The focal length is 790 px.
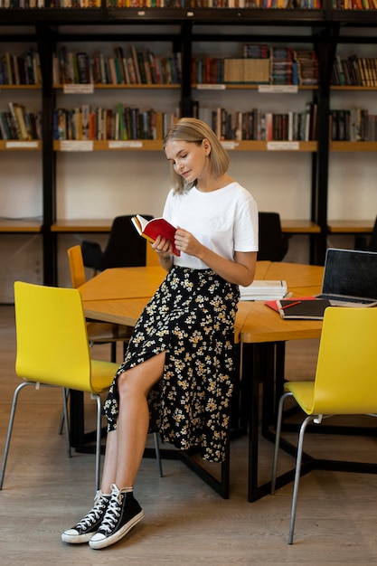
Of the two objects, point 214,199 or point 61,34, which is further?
point 61,34

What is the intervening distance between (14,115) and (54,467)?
12.5ft

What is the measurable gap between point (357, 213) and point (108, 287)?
3.69 meters

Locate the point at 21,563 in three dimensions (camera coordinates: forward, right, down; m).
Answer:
(2.56, -0.54, 0.91)

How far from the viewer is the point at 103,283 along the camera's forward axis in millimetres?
3906

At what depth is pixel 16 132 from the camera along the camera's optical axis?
254 inches

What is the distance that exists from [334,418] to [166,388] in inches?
58.3

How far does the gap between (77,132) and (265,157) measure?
1.62m

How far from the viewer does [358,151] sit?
263 inches

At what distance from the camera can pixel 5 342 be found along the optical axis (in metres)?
5.62

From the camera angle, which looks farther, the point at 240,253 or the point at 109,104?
the point at 109,104

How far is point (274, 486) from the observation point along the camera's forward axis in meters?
3.15

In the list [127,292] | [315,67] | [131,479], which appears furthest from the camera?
[315,67]

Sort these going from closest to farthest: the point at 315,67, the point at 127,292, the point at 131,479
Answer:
the point at 131,479 → the point at 127,292 → the point at 315,67

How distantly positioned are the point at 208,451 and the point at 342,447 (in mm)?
983

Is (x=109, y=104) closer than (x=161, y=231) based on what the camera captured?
No

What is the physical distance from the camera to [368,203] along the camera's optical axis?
690 cm

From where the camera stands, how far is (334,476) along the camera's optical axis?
131 inches

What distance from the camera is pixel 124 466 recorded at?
8.91ft

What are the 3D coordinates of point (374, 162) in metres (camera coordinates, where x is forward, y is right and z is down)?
(6.85, 1.60, -1.04)

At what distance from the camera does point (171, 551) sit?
2.64m

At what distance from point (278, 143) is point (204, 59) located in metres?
0.89

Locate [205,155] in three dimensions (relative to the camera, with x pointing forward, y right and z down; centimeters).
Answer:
(298, 6, -48)
